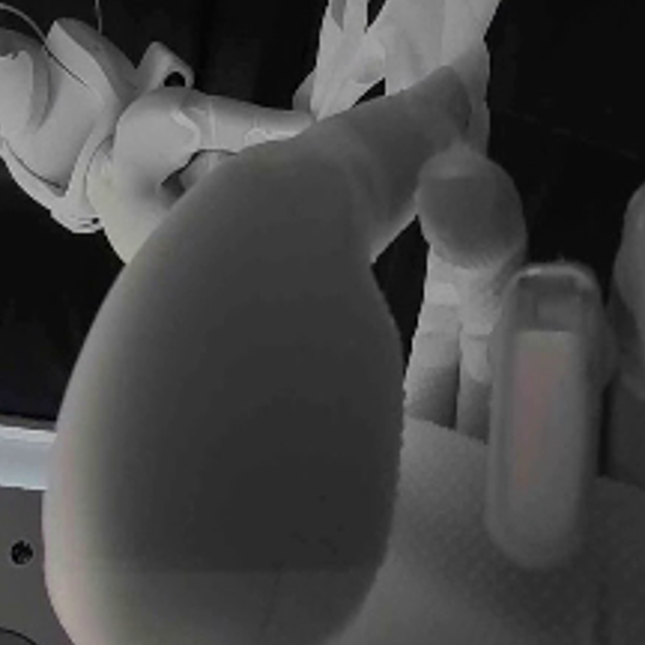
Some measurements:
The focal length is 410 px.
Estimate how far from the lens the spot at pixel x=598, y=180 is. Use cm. 35.6 cm
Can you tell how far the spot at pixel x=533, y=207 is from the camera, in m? 0.433 m
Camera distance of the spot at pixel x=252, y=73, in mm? 1129 mm
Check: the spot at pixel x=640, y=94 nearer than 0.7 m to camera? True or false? true
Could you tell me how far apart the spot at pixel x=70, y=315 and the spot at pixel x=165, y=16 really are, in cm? 78.0 cm
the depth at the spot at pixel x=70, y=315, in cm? 116.4 cm
